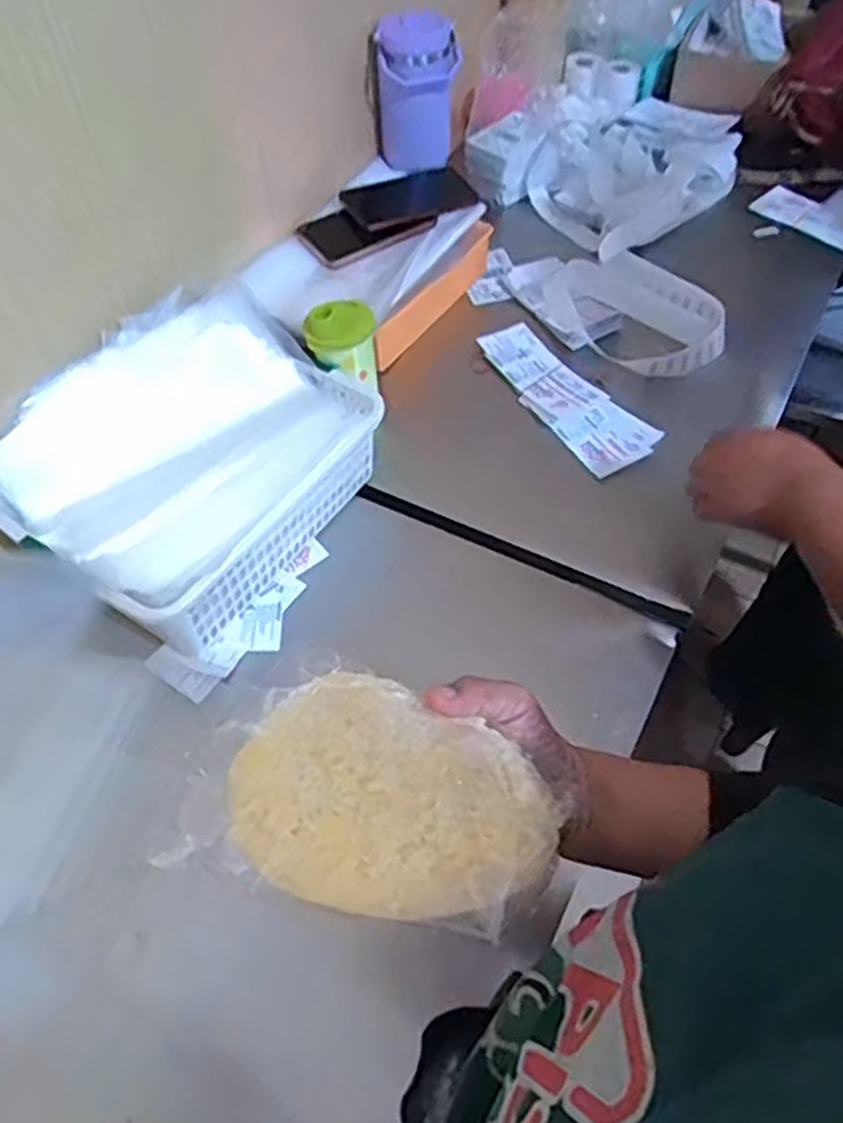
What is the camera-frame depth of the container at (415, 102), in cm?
99.3
